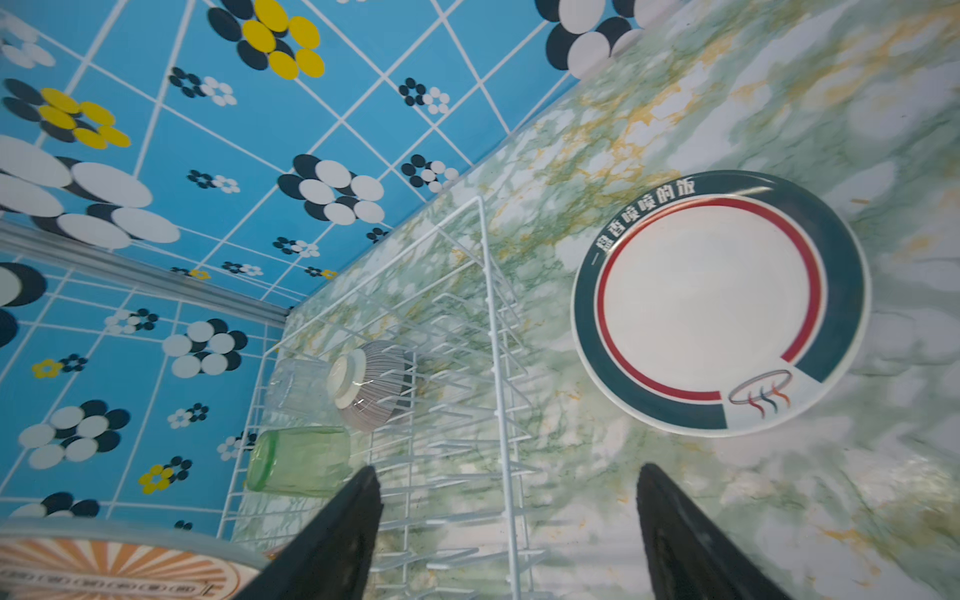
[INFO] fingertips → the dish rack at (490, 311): 148 millimeters
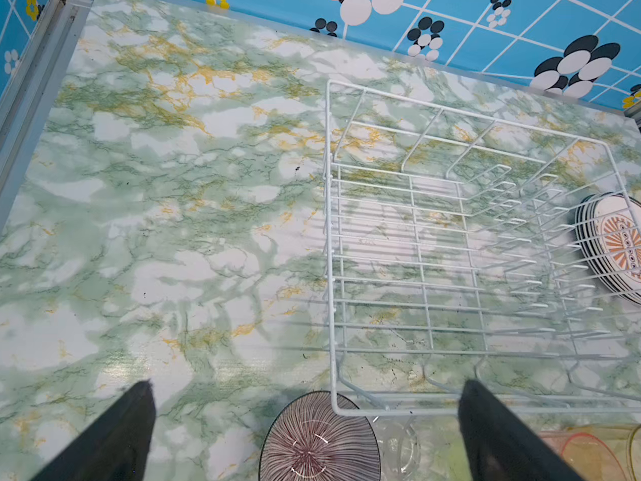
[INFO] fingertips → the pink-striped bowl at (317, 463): 319 millimeters
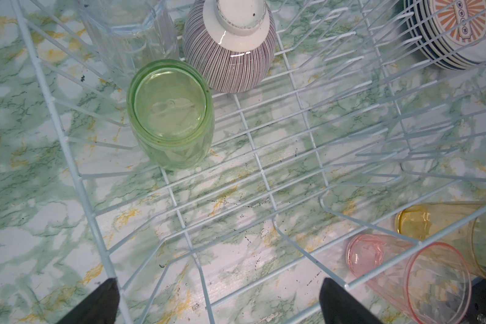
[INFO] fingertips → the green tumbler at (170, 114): 110 millimeters
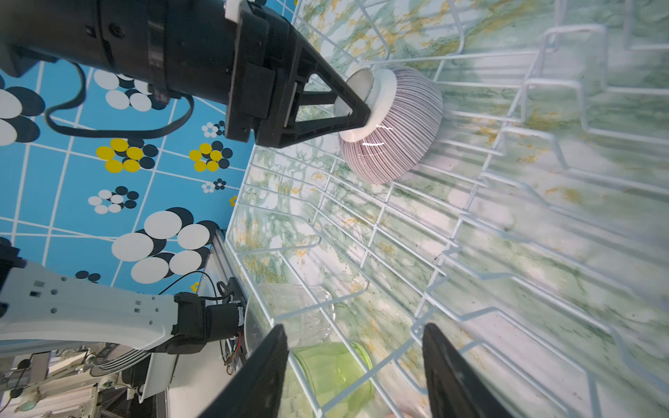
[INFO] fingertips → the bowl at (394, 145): 142 millimeters
